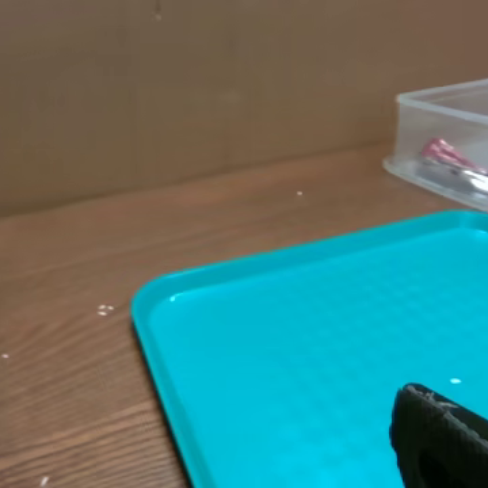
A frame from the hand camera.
sideways move to the teal serving tray at (443,300) = Right by 22.5 centimetres
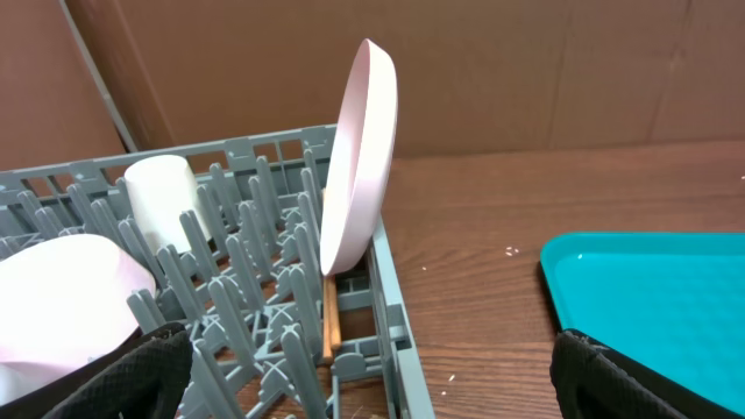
sideways move to the teal serving tray at (647,286) = Right by 23.3 centimetres
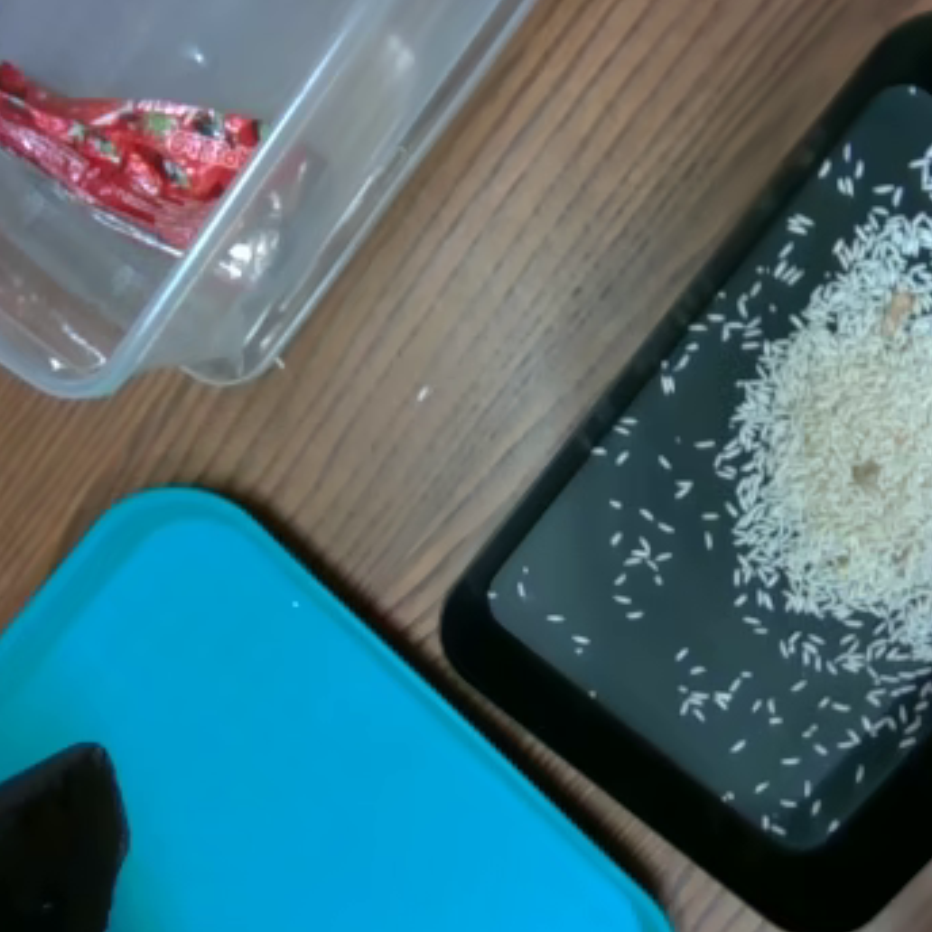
sideways move to the black tray at (819,881) = Right by 10.7 centimetres
